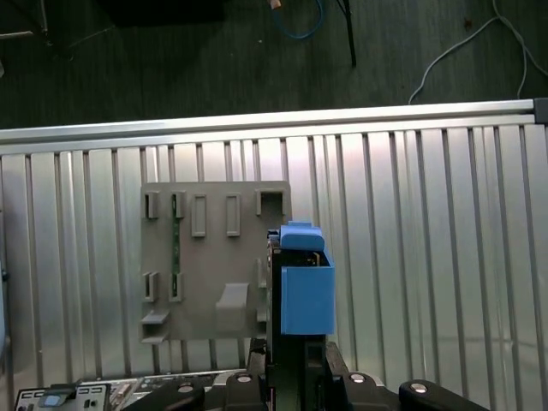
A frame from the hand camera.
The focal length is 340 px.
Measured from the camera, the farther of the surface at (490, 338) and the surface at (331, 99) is the surface at (331, 99).
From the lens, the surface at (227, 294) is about 15.7 inches away.
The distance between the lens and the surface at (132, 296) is 18.4 inches.
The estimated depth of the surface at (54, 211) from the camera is 18.3 inches.
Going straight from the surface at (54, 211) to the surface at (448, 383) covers 24.1 inches.
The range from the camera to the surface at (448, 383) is 19.2 inches.
